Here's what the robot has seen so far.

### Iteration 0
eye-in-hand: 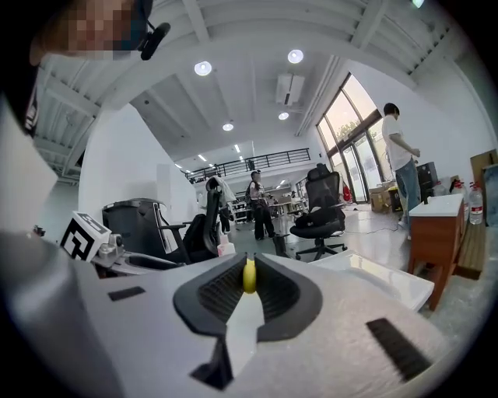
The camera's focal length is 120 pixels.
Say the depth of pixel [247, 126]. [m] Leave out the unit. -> 5.34
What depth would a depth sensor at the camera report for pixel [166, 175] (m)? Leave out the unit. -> 1.95

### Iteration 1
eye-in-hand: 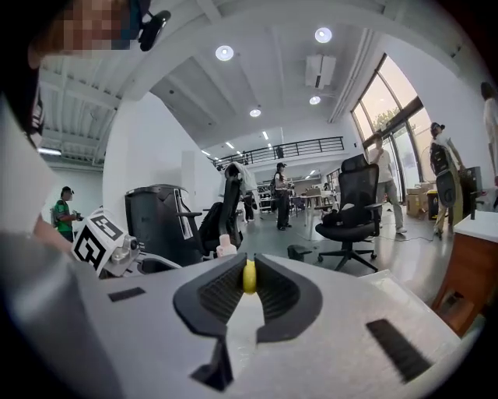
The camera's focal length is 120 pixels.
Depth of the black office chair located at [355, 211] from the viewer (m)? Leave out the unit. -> 0.88
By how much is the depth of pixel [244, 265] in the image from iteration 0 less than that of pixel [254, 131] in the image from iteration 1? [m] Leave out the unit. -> 5.23

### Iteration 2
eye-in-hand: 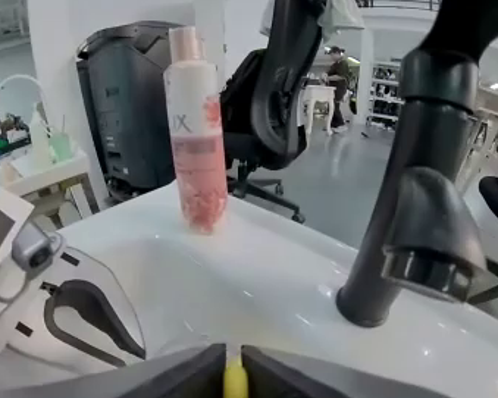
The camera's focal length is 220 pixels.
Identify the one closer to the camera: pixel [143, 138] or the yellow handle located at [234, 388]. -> yellow handle located at [234, 388]

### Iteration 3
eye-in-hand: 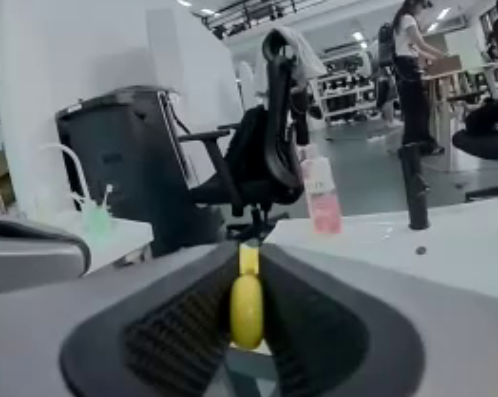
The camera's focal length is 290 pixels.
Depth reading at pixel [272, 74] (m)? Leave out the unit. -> 1.16
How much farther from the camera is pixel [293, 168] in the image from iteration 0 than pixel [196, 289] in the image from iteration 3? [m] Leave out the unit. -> 5.70
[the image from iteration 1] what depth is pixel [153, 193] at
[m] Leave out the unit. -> 0.97
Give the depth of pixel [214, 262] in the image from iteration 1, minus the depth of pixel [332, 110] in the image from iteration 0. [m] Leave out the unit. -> -3.40
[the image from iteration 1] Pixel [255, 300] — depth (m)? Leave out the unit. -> 0.30
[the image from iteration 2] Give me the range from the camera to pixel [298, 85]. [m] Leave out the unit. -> 0.88
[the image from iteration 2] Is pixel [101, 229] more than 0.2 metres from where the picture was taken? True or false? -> true
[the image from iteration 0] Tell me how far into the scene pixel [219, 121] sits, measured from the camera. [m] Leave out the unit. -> 4.89
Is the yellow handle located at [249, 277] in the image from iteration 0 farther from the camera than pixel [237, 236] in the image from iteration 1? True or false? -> false
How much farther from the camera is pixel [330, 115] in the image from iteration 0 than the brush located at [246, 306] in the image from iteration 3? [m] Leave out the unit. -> 3.63
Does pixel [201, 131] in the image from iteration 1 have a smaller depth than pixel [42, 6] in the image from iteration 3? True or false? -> false
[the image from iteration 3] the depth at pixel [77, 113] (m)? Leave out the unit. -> 1.41
